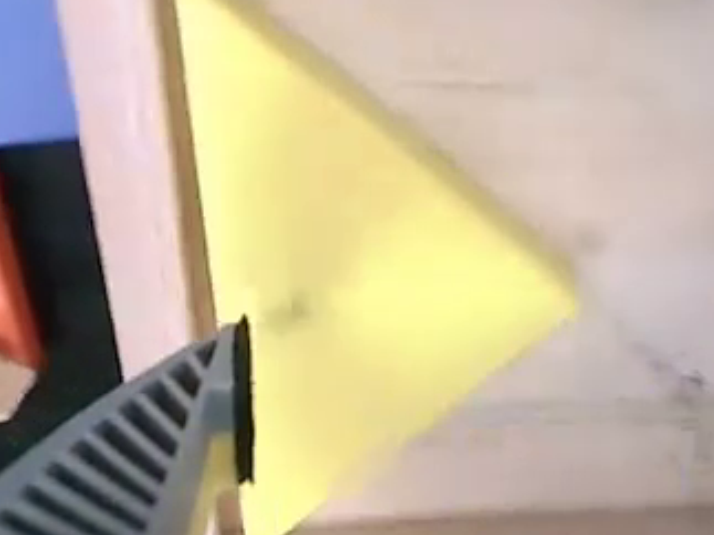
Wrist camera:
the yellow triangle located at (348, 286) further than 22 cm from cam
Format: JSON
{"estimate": false}
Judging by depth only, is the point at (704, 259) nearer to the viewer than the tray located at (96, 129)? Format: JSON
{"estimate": false}
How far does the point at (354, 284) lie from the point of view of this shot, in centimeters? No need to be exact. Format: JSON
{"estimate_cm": 13}
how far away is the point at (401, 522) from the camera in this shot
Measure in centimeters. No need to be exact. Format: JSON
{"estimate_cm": 17}
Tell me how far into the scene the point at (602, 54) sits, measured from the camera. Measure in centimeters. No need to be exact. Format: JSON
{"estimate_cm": 12}
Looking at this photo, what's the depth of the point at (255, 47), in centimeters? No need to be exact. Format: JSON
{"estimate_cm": 11}
